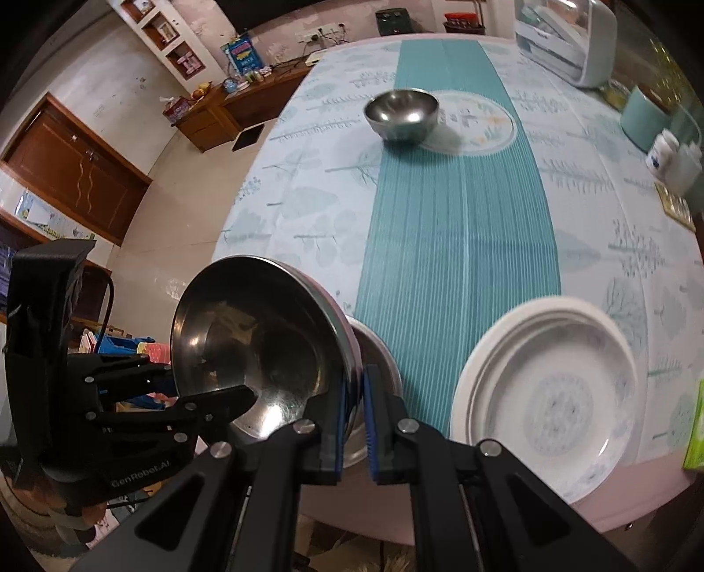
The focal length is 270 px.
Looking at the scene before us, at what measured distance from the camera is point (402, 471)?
64mm

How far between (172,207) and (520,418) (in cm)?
259.6

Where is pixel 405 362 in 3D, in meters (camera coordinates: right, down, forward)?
(0.052, 0.059, 0.259)

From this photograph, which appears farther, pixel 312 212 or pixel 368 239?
pixel 312 212

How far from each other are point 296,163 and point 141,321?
1966mm

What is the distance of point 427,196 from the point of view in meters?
0.31

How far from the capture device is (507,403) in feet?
0.67

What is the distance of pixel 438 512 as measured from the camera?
0.04 meters

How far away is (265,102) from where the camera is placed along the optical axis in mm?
1612

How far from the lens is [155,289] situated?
1606 mm

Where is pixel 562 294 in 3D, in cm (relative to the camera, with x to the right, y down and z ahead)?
(22.7, -1.0, 22.8)

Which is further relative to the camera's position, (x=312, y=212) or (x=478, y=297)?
(x=312, y=212)

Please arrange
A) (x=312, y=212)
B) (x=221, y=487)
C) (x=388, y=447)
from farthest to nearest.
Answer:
(x=312, y=212) → (x=388, y=447) → (x=221, y=487)

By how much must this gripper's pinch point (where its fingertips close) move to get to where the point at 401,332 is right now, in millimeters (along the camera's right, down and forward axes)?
(48, -7, 141)

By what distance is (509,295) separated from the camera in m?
0.25

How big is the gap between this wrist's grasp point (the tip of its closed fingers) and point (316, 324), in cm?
3.6

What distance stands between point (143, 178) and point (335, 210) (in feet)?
10.94

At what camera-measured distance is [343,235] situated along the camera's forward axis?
0.33 meters

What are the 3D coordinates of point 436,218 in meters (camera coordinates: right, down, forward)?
(0.098, -0.101, 0.297)

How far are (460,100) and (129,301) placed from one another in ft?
8.41

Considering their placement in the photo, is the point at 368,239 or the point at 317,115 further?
the point at 317,115

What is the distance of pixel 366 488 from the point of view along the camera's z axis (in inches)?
8.97

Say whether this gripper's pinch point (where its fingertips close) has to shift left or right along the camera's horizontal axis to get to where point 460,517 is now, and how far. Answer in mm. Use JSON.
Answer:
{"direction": "right", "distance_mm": 23}

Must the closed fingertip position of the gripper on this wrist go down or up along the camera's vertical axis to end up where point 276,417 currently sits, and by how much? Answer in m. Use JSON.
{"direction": "down", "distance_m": 0.035}

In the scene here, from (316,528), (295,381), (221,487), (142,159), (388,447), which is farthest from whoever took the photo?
(142,159)

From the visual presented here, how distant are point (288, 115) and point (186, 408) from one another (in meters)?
0.59

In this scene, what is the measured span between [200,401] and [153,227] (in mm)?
2600
